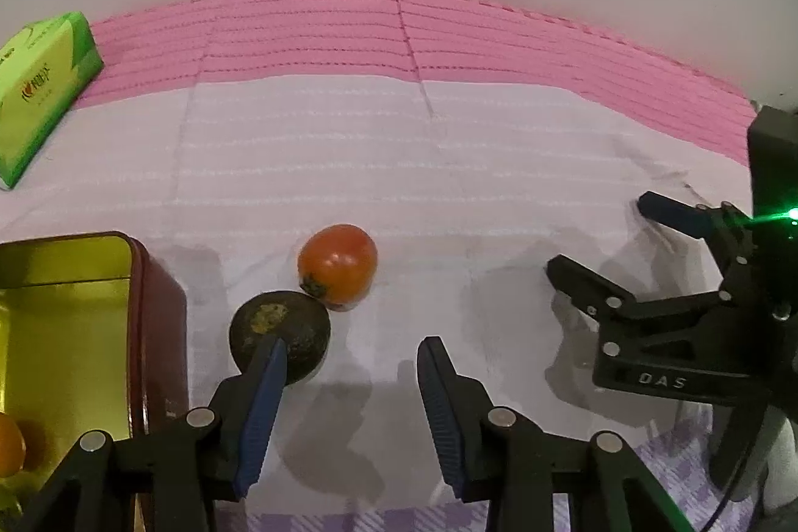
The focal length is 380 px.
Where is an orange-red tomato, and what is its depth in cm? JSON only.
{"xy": [337, 260], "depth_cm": 14.8}
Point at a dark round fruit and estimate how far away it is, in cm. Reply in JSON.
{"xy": [296, 318], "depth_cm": 13.9}
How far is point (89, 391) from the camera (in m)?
0.136
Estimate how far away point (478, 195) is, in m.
0.200
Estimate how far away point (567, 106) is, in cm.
24.1
